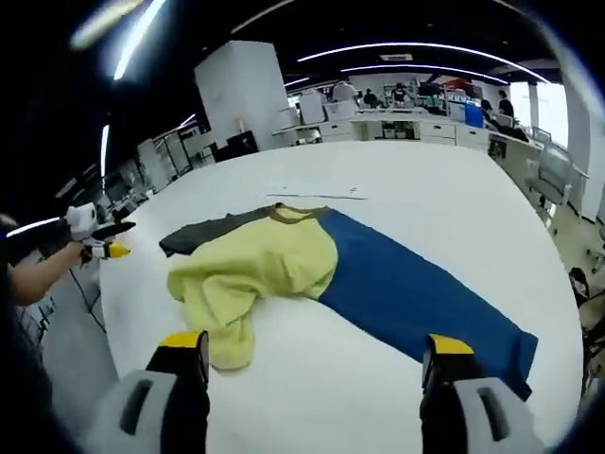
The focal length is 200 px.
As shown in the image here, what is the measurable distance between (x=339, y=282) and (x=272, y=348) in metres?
0.114

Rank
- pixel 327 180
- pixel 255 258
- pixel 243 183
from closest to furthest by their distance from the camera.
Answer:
pixel 255 258, pixel 327 180, pixel 243 183

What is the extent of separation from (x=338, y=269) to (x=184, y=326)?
0.792ft

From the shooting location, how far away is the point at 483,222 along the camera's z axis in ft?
0.859

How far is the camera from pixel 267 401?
0.143m

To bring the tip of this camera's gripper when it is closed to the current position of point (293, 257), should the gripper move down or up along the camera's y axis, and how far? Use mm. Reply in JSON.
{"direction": "up", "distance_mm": 35}

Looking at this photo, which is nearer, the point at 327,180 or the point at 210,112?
the point at 327,180

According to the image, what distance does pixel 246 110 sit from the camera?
222.8cm

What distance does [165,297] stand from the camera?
0.944ft

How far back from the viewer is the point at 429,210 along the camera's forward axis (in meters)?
0.326

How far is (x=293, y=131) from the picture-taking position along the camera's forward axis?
2.879 meters

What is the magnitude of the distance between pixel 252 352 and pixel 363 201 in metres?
0.336

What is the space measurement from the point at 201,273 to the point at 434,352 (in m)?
0.242

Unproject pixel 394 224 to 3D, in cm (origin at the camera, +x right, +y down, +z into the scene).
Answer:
(14.0, -3.1, 31.8)

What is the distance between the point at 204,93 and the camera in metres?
2.251

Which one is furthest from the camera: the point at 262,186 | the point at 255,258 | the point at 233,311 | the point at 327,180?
the point at 262,186

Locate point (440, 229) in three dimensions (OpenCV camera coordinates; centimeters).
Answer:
(21.3, -2.2, 28.1)

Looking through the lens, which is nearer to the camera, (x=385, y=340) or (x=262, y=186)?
(x=385, y=340)

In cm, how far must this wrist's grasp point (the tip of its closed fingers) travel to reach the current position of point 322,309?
9.8

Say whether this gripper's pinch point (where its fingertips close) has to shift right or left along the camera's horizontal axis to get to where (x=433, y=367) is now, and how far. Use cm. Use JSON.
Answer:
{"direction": "right", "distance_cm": 4.4}

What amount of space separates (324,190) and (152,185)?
18.922 ft

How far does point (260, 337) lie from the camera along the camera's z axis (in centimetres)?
20.4

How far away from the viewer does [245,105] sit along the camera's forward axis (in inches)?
86.31

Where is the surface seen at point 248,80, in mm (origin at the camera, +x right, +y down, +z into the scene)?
(-913, -2309, 2040)

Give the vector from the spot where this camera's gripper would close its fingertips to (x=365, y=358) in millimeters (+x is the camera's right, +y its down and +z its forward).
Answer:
(38, 53, 31)

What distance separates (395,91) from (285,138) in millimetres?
3434

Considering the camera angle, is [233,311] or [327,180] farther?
[327,180]
